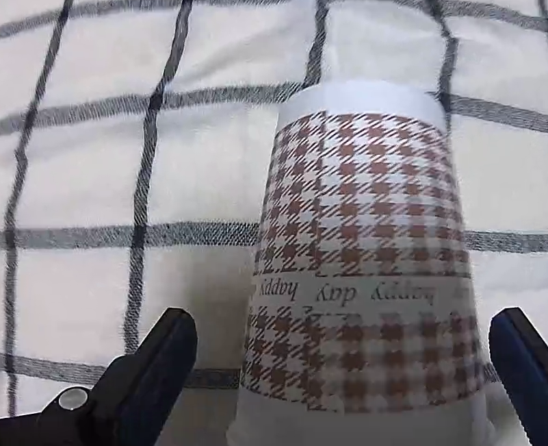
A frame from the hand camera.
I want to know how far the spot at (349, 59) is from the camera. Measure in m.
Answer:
0.153 metres.
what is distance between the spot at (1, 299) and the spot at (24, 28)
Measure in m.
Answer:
0.123 metres.
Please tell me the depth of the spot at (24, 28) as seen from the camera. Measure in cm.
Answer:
16.2 centimetres.
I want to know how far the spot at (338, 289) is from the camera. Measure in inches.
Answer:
3.4 inches.
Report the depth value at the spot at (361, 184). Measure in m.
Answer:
0.093 metres.
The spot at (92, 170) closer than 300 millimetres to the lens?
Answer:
Yes.
